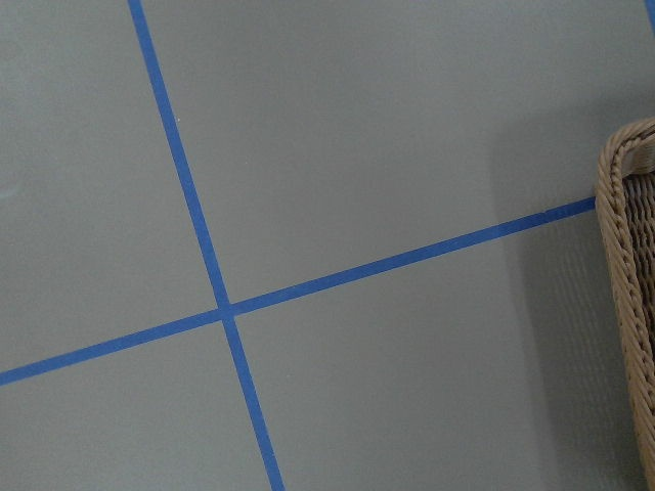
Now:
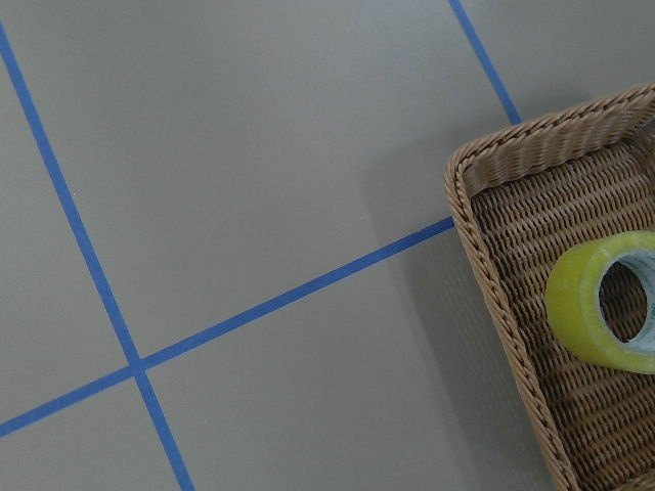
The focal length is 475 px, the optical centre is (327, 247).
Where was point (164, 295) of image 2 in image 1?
[261, 241]
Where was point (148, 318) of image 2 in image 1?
[243, 263]
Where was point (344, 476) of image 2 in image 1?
[422, 453]
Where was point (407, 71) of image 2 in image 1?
[562, 25]
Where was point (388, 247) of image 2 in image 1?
[507, 224]
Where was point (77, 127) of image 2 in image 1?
[187, 46]
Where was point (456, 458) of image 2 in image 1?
[541, 455]
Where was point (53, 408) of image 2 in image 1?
[139, 340]
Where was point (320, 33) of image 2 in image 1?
out of view
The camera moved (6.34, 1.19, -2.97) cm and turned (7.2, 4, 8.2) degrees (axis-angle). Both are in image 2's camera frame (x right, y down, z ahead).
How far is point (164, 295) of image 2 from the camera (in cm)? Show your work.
Match in image 1: (261, 241)
Lens distortion: small
With the camera's turn undone = (261, 241) rotated by (-7.2, -4, -8.2) degrees = (230, 313)
Disparity in x = 230 - 164 = 66 px
Pixels from centre = 230 - 327 = -97 px
Depth = (focal length * move right - pixels from centre * move ahead) / disparity = (475 * 6.34 - (-97) * (-2.97)) / 66 = (3011.5 - 288.09) / 66 = 2723.41 / 66 = 41.3 cm
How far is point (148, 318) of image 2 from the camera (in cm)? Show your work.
Match in image 1: (243, 263)
Lens distortion: small
With the camera's turn undone = (243, 263) rotated by (-7.2, -4, -8.2) degrees = (215, 339)
Disparity in x = 215 - 148 = 67 px
Pixels from centre = 215 - 327 = -112 px
Depth = (focal length * move right - pixels from centre * move ahead) / disparity = (475 * 6.34 - (-112) * (-2.97)) / 67 = (3011.5 - 332.64) / 67 = 2678.86 / 67 = 40.0 cm
